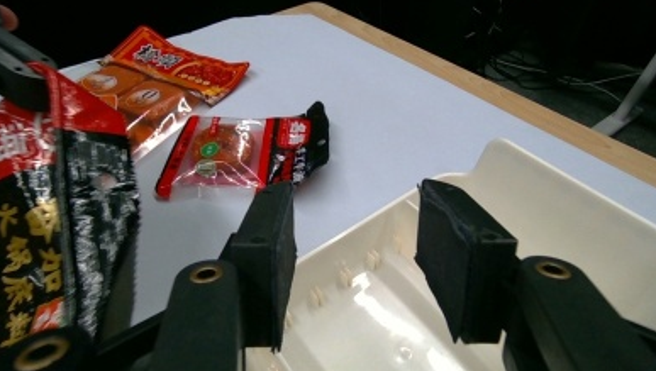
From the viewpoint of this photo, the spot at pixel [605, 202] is 21 centimetres away.
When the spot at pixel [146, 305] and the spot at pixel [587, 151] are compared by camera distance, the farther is the spot at pixel [587, 151].
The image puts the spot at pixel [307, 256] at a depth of 22 centimetres.
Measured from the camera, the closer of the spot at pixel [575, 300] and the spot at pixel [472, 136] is the spot at pixel [575, 300].
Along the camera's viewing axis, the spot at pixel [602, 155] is 38 centimetres out.
